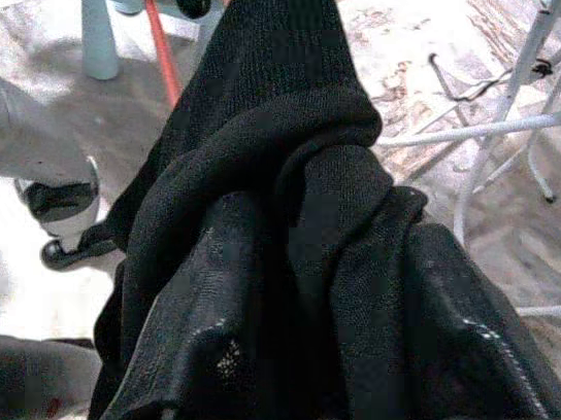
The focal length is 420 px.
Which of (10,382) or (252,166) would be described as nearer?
(252,166)

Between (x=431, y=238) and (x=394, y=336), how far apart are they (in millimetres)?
17

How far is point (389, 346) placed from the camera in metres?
0.07

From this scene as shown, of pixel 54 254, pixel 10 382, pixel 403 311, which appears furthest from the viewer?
pixel 54 254

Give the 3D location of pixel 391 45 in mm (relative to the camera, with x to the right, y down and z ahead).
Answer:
(337, -500, 1254)

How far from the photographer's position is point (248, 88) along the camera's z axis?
9.4 centimetres

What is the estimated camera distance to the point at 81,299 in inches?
31.71

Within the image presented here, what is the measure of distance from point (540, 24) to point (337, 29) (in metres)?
0.75

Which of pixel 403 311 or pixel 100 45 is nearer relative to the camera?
pixel 403 311

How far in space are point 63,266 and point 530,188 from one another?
1.22 meters

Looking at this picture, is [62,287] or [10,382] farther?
[62,287]

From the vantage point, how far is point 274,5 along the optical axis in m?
0.09

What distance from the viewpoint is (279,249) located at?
8.0 cm

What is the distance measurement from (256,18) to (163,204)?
0.05 m

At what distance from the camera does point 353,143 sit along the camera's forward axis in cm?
8.7

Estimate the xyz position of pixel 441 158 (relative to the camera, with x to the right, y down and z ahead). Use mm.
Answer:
(449, -145, 1149)

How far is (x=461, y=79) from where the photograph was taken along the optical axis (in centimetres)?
128.1

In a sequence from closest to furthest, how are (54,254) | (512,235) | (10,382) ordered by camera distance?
1. (10,382)
2. (54,254)
3. (512,235)

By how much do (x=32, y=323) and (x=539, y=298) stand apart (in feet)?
3.82

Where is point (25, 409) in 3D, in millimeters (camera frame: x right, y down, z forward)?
(-196, 154, 326)

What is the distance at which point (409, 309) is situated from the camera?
6.6 centimetres

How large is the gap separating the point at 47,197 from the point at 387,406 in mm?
522

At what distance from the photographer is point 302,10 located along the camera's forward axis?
9.1cm
